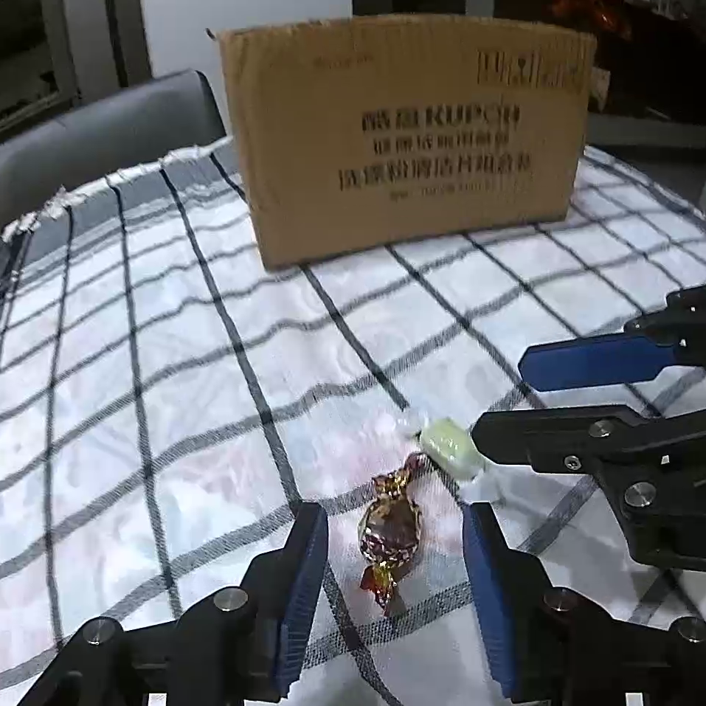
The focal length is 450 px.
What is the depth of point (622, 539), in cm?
15.9
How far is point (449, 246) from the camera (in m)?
0.292
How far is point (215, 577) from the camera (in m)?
0.151
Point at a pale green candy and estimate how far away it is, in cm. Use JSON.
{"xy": [446, 443], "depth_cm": 17.9}
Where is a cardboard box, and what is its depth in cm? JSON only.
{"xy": [393, 126], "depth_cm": 22.4}
